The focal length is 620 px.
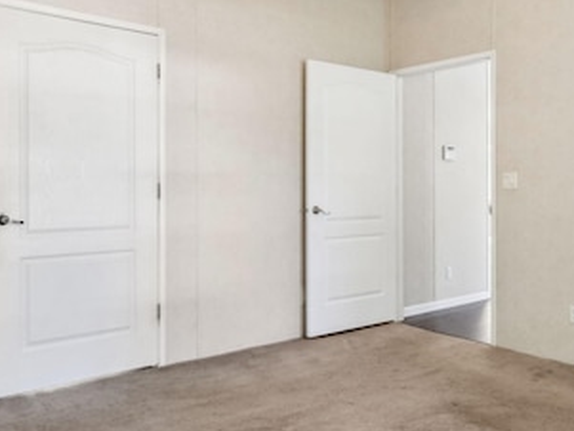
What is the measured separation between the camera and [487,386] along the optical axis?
3548mm

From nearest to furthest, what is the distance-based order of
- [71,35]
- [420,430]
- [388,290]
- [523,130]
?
[420,430], [71,35], [523,130], [388,290]

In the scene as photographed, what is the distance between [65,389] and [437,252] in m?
3.54

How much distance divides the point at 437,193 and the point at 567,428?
3.11 m

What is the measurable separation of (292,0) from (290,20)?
0.14 m

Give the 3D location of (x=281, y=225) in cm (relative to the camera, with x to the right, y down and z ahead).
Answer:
(-3, 7, 449)

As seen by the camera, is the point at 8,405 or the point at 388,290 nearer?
the point at 8,405

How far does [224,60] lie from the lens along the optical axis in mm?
4116

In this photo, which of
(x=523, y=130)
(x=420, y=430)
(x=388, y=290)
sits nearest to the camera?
(x=420, y=430)

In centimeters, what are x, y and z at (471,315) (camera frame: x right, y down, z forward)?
(167, 89, 548)

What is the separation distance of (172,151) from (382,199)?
1.85 meters

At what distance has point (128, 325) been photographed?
3.78 meters

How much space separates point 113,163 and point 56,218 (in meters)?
0.45

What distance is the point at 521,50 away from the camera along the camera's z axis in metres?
4.13

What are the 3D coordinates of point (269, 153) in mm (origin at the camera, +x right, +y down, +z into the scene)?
(-114, -448, 4404)

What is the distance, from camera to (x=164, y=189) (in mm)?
3875

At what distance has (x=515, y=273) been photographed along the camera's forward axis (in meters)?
4.23

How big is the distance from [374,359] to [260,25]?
2.42 metres

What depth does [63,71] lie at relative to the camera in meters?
3.46

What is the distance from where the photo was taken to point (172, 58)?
388 cm

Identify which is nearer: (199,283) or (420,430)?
(420,430)

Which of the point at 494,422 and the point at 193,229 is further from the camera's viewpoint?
the point at 193,229

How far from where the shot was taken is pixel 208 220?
409 centimetres
